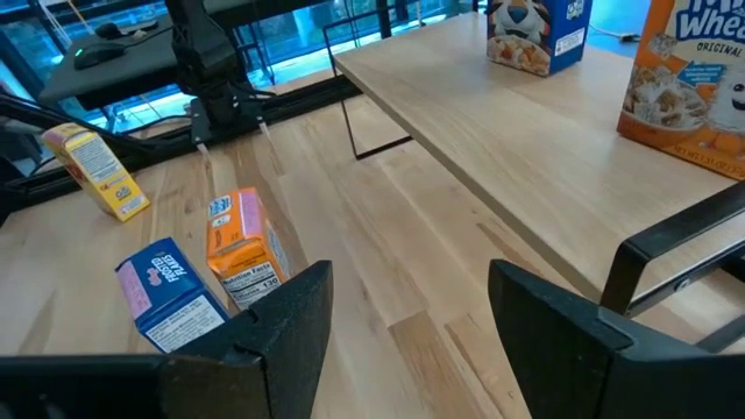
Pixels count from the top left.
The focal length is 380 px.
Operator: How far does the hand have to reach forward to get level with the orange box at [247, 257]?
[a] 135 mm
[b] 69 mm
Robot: a
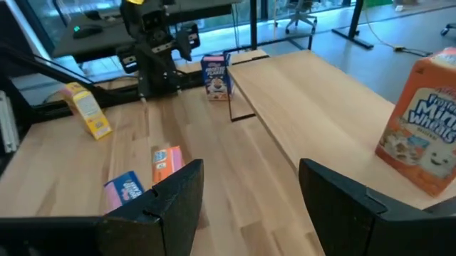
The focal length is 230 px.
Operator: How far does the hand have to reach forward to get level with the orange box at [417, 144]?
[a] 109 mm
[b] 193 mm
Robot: a
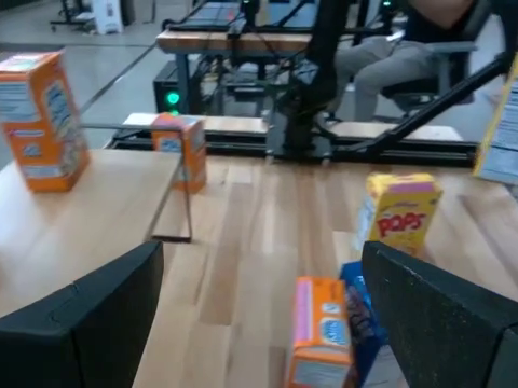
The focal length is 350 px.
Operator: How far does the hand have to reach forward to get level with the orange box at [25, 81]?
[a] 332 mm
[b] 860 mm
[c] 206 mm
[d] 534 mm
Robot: c
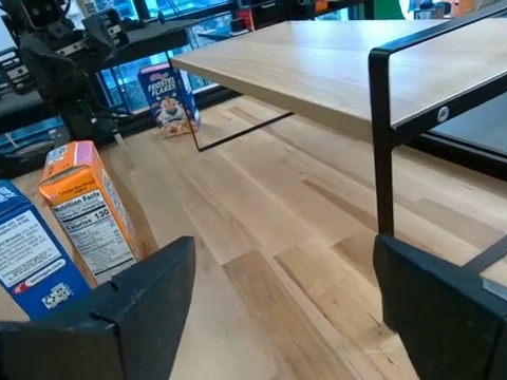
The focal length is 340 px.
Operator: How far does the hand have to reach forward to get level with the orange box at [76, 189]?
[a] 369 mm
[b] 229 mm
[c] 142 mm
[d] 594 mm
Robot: c
